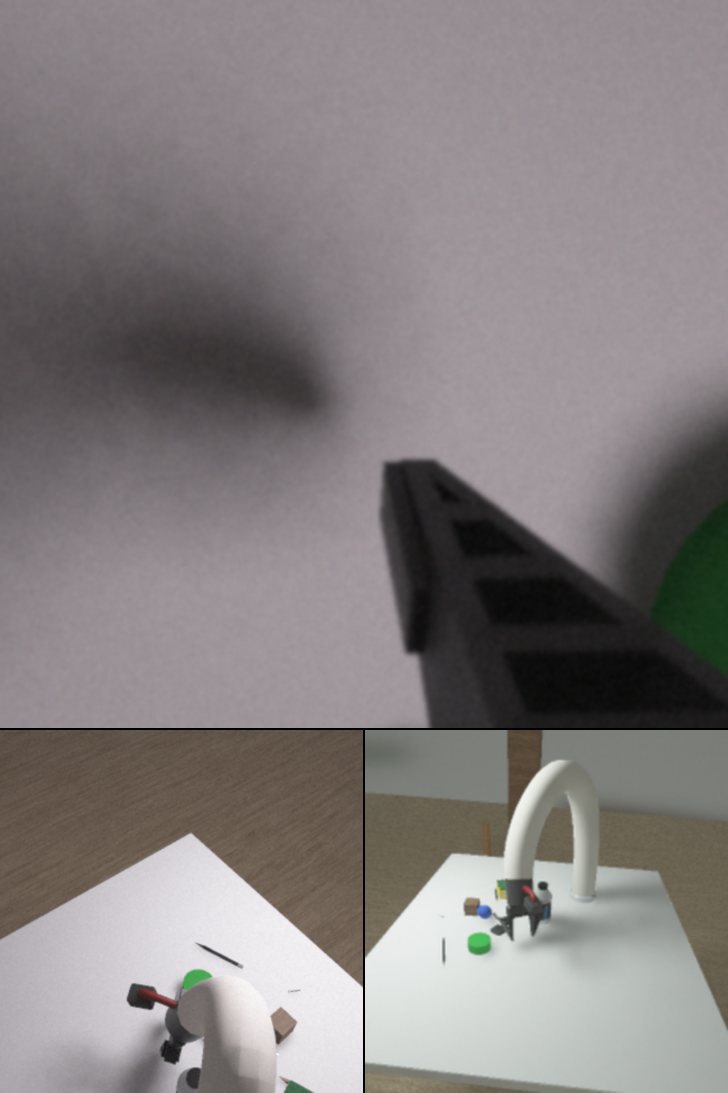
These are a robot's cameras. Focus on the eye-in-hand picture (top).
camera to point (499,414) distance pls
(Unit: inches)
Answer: It's 5.6 inches away.
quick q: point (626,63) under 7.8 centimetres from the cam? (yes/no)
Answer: No.
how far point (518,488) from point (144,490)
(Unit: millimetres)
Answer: roughly 59 millimetres
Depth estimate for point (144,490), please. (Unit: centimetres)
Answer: Looks like 13.1 centimetres.
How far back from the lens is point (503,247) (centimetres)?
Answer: It's 13.7 centimetres away.
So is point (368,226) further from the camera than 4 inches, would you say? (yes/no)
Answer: Yes.
